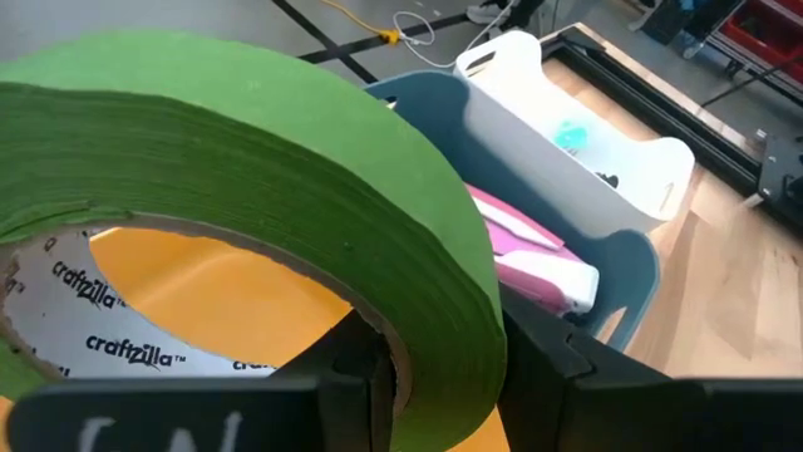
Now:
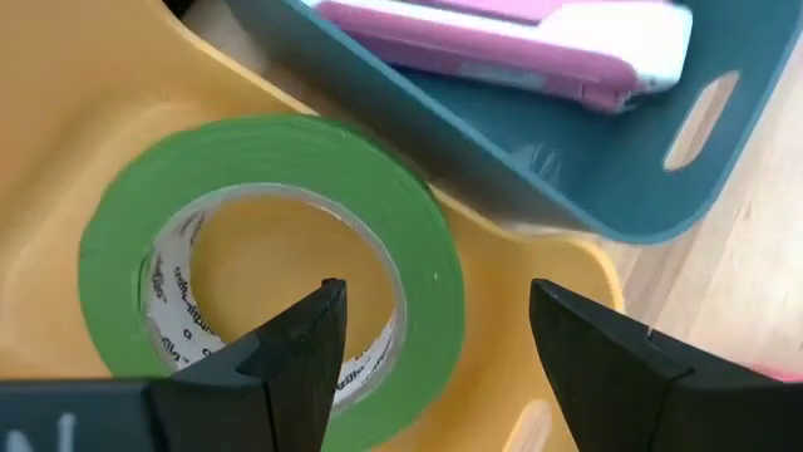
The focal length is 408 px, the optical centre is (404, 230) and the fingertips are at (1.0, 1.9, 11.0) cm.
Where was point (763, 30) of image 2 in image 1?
[637, 285]
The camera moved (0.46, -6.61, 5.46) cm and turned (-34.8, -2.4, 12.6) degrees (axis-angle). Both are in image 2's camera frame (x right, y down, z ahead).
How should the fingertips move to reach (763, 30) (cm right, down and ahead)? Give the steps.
In image 1: (637, 285)
Lens distortion: small
With the camera's turn undone = (637, 285) rotated by (34.8, 2.4, -12.6) degrees = (677, -49)
Parallax in x = 677 − 763 = -86 px
Pixels from centre = 677 − 404 = 273 px
Depth = (focal length × move right − pixels from centre × move ahead) / parallax = (408 × 0.46 − 273 × 5.46) / (-86) = (187.68 − 1490.58) / (-86) = -1302.9 / (-86) = 15.2 cm
Right of the camera ≈ 13.6 cm
Down from the camera ≈ -7.5 cm
From the fingertips = (right, down, depth) − fingertips = (13.6, -7.5, 15.2) − (1.0, 1.9, 11.0) = (12.6, -9.4, 4.2) cm
Would closing now pinch that exact spot? no
